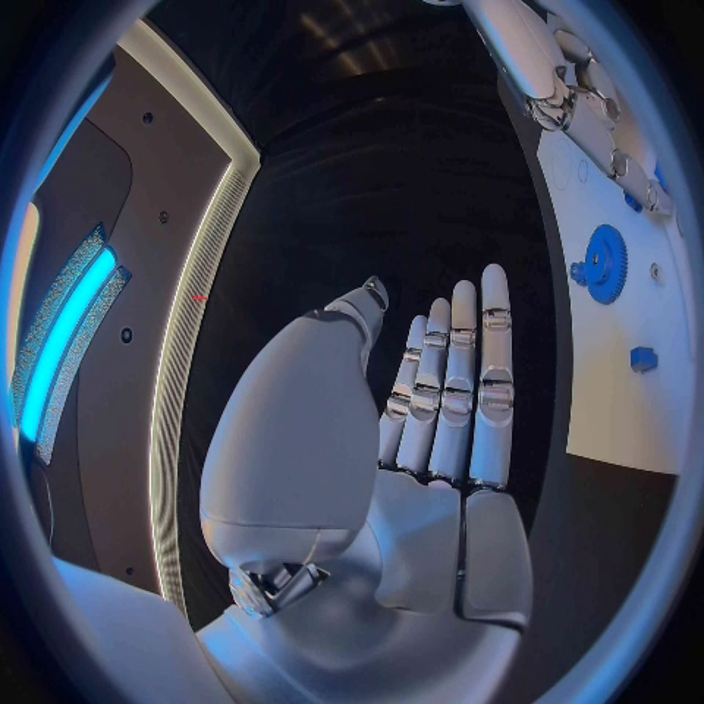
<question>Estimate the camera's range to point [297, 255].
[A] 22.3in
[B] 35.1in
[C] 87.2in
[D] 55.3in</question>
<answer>[B] 35.1in</answer>
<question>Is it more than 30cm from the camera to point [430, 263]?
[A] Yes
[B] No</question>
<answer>[A] Yes</answer>
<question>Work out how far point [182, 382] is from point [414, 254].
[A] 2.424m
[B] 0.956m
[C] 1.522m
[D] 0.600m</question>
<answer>[C] 1.522m</answer>
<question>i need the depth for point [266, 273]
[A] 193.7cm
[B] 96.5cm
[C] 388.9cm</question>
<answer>[B] 96.5cm</answer>
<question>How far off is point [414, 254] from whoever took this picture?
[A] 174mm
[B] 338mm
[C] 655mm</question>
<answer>[C] 655mm</answer>
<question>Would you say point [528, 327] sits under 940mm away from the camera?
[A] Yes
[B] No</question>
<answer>[A] Yes</answer>
